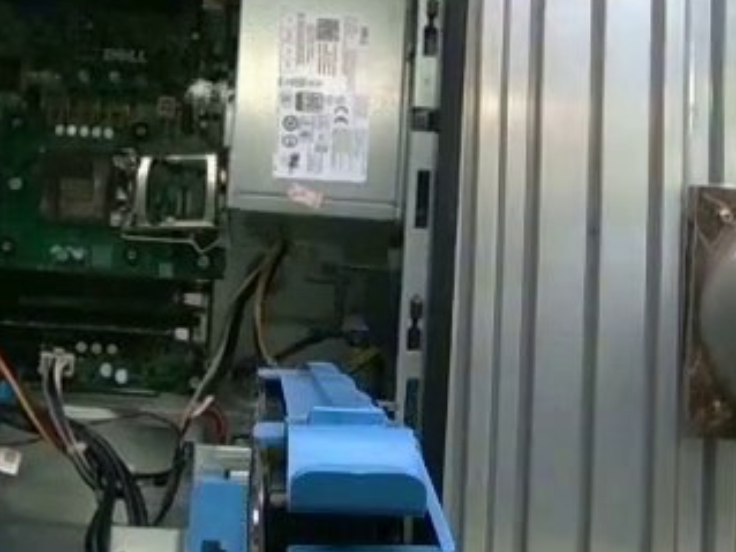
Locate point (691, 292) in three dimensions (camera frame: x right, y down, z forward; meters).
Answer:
(0.202, 0.010, 0.600)

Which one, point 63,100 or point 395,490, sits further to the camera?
point 63,100

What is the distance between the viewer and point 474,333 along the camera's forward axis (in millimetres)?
585

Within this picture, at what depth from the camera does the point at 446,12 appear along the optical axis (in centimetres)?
41.6

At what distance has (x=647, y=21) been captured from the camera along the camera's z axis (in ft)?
2.010

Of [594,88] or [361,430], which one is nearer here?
[361,430]

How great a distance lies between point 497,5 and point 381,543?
0.532 metres

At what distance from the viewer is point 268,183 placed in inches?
16.18

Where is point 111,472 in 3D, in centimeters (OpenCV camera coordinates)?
(-13.5, 10.3, 47.0)

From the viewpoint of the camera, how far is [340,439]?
126mm

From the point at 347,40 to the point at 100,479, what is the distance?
257 mm

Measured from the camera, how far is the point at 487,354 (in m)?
0.585

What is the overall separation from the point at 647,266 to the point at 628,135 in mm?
85

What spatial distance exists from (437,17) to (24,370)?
0.298m

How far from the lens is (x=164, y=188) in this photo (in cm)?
54.1

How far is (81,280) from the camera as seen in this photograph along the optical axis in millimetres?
526

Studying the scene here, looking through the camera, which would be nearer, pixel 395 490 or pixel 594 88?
pixel 395 490

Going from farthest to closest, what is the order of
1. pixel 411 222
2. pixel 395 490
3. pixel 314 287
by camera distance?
pixel 314 287 → pixel 411 222 → pixel 395 490

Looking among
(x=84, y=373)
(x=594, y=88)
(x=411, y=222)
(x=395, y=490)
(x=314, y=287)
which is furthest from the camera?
(x=594, y=88)

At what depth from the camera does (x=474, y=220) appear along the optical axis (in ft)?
1.933

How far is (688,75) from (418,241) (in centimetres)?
29.9

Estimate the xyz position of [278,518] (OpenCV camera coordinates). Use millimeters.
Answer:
(-11, 30, 115)

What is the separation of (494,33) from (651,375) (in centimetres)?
23.9
